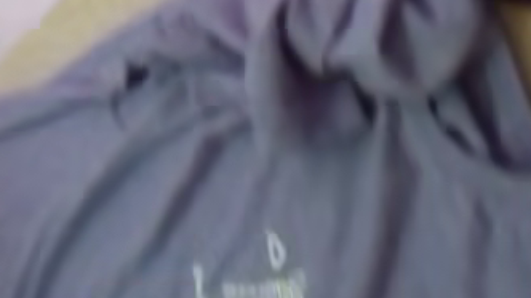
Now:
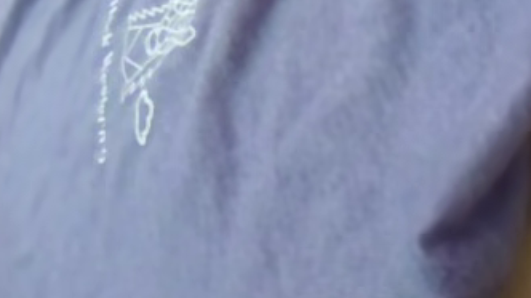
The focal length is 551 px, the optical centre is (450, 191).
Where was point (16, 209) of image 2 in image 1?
out of view
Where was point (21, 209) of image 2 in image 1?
out of view
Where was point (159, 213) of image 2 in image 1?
out of view
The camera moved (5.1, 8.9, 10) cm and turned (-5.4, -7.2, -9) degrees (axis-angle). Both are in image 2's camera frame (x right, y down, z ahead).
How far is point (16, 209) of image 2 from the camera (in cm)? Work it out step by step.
Match in image 1: out of view, so can't triangulate
Depth by eye ≈ 26.2 cm
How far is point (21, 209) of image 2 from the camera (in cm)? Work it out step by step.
Match in image 1: out of view, so can't triangulate
Depth by eye ≈ 25.8 cm
